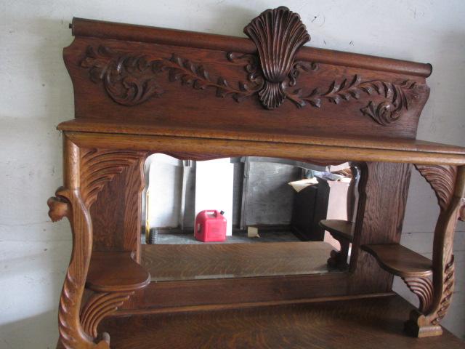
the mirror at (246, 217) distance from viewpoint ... 5.3 feet.
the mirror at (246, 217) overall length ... 2.3 feet.
